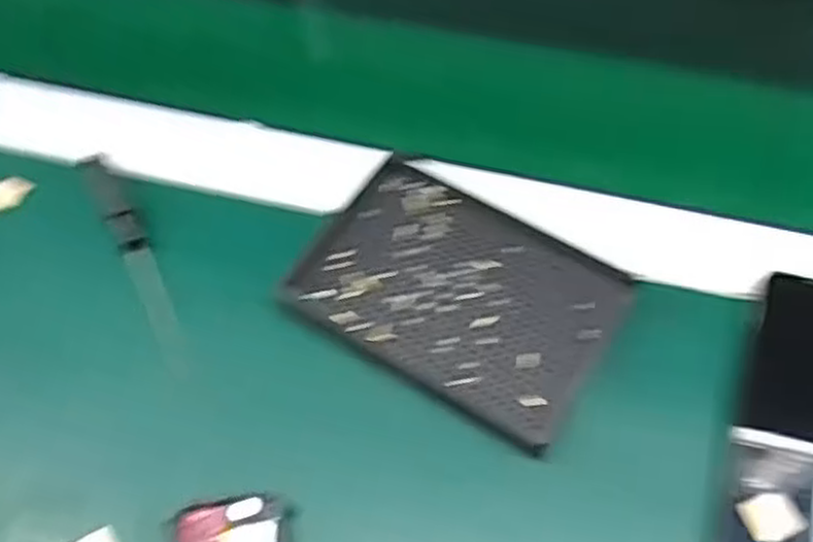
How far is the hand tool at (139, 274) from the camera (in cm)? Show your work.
Edge pixels: (91, 156), (188, 373)
True size parallel to the image plane ≈ 11.3 cm
Size in pixels = sqrt((188 - 91)^2 + (373 - 156)^2) = 238 px
Focal length ≈ 800 px
Distance = focal length * true size / size in pixels = 800 * 11.3 / 238 = 38.0 cm
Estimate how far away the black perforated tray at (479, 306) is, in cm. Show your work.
Edge pixels: (331, 218), (591, 371)
True size parallel to the image plane ≈ 13.6 cm
Size in pixels = sqrt((591 - 331)^2 + (371 - 218)^2) = 302 px
Distance = focal length * true size / size in pixels = 800 * 13.6 / 302 = 36.0 cm
